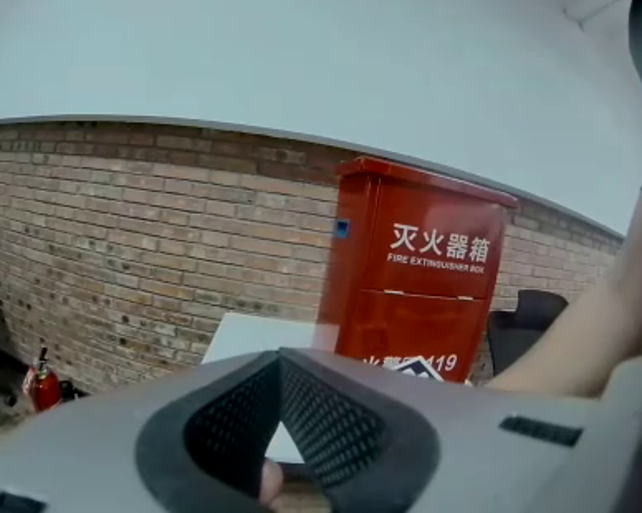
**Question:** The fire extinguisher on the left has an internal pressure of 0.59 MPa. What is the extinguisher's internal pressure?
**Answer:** 0.59 MPa

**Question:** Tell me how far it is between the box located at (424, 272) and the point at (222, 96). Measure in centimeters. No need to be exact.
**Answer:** Straight-line distance, the box located at (424, 272) to the point at (222, 96): 79 centimetres.

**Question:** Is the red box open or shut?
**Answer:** The red box is shut.

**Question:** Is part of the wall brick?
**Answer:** Yes, the lower part.

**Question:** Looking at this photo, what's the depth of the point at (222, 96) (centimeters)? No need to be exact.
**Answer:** Along the camera's viewing axis, the point at (222, 96) is 69 centimetres out.

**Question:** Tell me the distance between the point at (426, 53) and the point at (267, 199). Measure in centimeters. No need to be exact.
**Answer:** A straight line from the point at (426, 53) to the point at (267, 199) would be 85 centimetres long.

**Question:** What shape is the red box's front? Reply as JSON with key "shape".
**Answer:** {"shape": "rectangle"}

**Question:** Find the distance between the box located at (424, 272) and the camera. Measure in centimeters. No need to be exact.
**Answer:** The camera is separated from the box located at (424, 272) by 46 centimetres.

